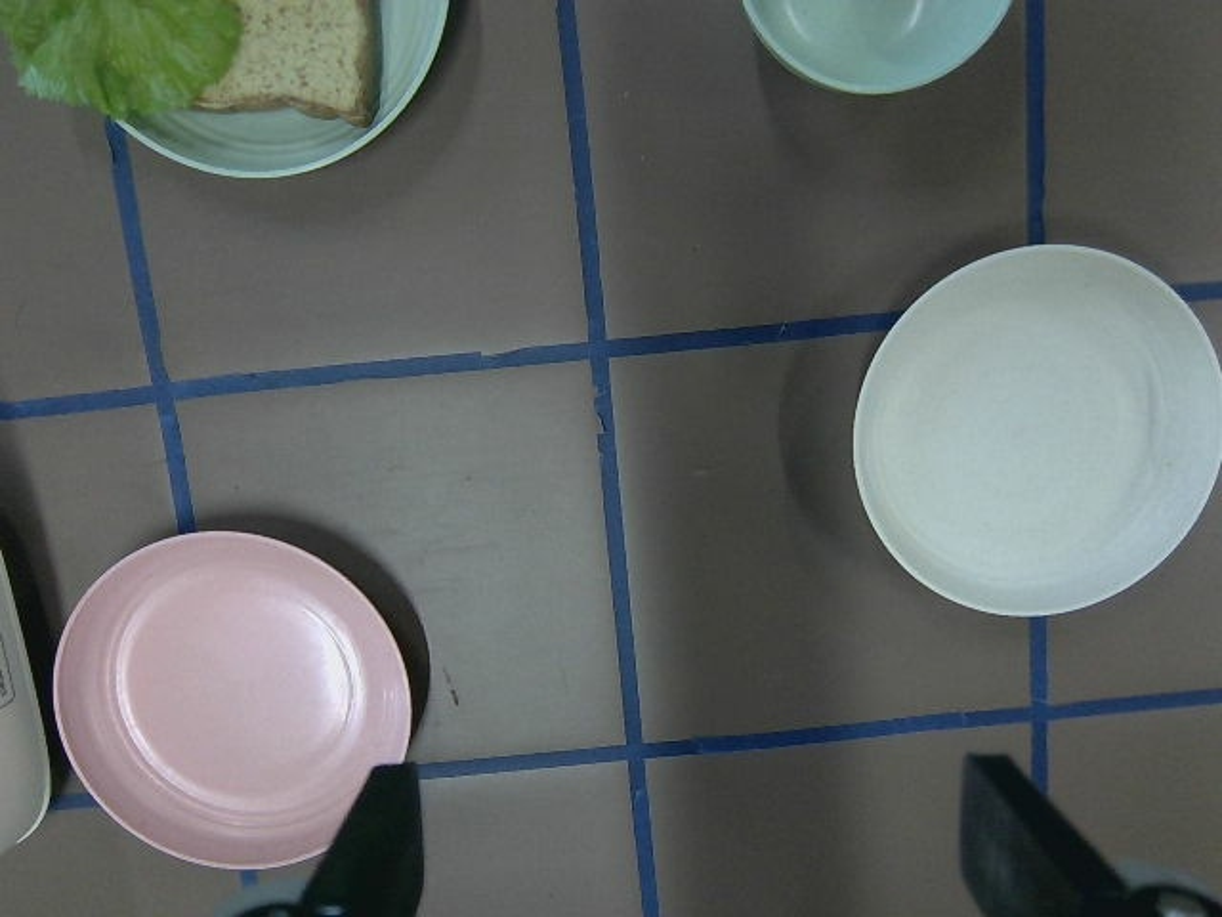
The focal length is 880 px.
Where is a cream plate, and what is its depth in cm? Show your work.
Position in the image: (1039, 432)
Opposite edges: (1037, 245), (1037, 616)
Span in pixels = 616 - 245 = 371 px
Physical span ≈ 20.3 cm
Distance = focal length * physical span / span in pixels = 880 * 20.3 / 371 = 48.2 cm
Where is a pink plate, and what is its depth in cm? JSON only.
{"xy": [231, 696], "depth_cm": 52.6}
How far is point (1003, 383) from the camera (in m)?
0.487
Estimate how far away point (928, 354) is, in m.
0.480
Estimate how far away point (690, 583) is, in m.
0.516
